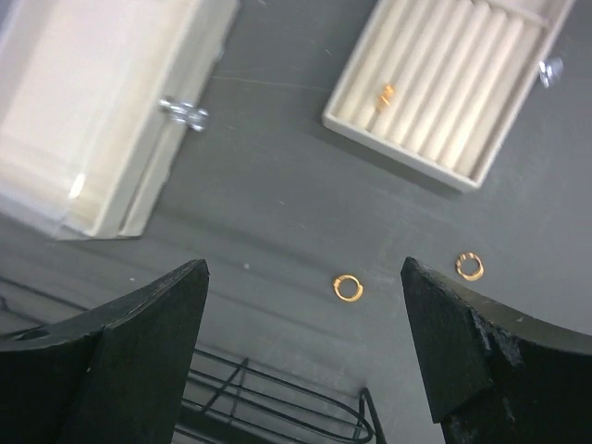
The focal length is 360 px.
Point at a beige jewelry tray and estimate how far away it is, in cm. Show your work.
Position in the image: (459, 60)
Endpoints: (368, 23), (524, 100)
Span in the image = sqrt((524 - 368)^2 + (100 - 23)^2) = 174 px
Actual span: about 13.6 cm
Depth = focal length * actual span / span in the image = 360 * 13.6 / 174 = 28.1 cm
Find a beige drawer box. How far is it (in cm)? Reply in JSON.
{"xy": [89, 67], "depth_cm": 29.0}
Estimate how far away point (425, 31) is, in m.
0.30
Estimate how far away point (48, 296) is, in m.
0.33
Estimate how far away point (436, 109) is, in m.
0.29
